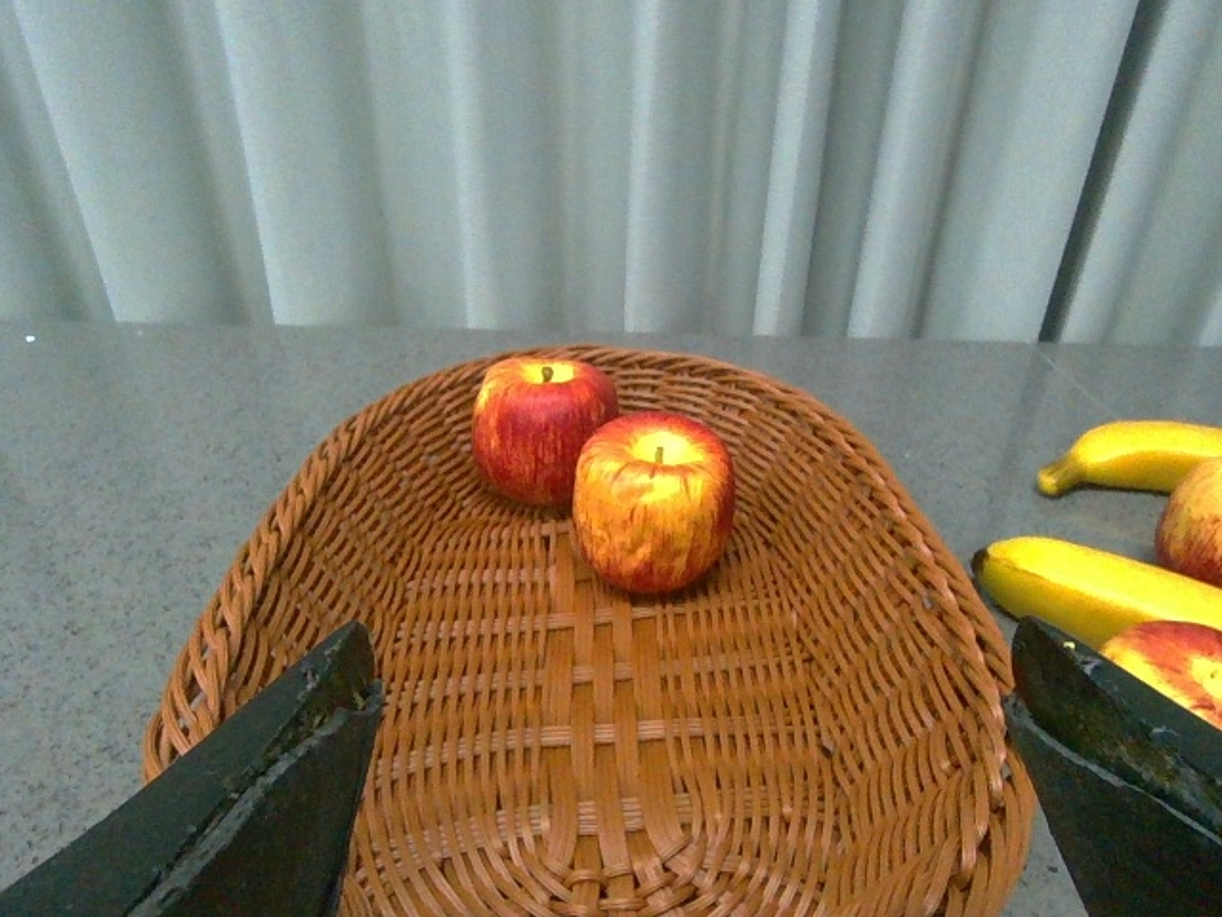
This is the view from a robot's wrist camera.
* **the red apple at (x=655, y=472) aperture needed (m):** 0.06
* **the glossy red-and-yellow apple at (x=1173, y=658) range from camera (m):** 0.24
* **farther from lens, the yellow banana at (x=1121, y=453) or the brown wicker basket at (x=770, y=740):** yellow banana
